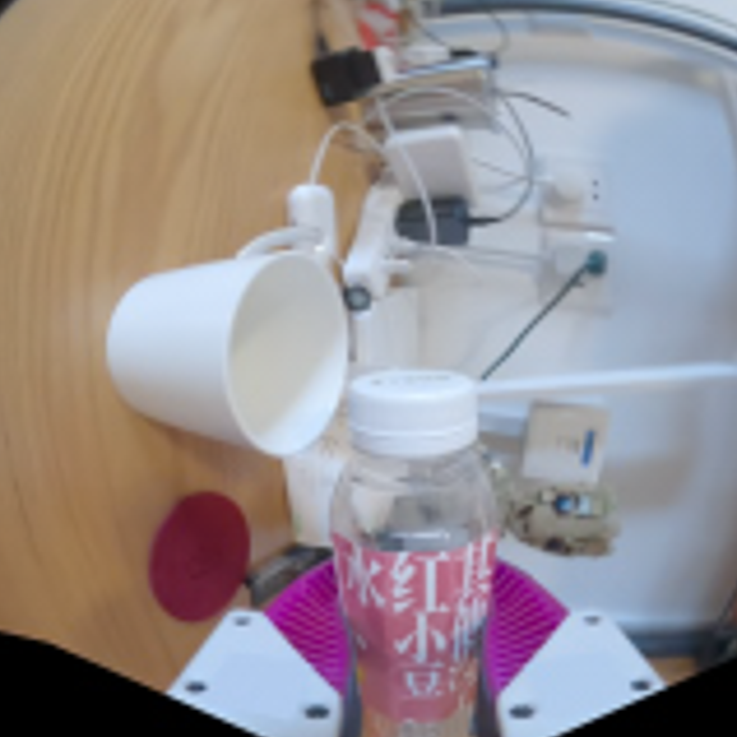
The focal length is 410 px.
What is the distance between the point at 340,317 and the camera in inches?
6.83

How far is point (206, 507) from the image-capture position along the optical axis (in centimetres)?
21.2

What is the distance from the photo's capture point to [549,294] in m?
0.40

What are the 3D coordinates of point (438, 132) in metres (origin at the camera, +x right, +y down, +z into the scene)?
(0.054, -0.202, 0.299)

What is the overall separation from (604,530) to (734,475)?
26.0cm

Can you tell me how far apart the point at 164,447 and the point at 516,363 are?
1.175 feet

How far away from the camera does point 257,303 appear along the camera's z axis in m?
0.17

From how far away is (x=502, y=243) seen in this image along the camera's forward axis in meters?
0.41

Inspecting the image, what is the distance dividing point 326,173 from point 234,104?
11.4cm

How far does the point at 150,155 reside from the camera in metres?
0.16

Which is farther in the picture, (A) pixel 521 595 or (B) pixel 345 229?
(B) pixel 345 229

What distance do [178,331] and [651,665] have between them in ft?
2.08

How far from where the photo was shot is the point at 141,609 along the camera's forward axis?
0.534ft

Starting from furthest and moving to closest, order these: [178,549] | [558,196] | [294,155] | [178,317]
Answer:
[558,196] → [294,155] → [178,549] → [178,317]

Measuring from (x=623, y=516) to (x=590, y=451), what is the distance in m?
0.13

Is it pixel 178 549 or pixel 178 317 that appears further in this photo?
pixel 178 549

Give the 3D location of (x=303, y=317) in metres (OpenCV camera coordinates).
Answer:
(-0.029, -0.023, 0.177)

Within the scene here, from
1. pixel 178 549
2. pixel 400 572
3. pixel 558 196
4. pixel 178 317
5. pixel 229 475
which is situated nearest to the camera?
pixel 400 572

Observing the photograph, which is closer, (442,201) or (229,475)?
(229,475)

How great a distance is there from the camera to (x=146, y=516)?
17.4 cm

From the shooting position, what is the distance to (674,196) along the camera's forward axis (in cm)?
32.0

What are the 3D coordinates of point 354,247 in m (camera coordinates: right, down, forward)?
(-0.013, -0.103, 0.337)
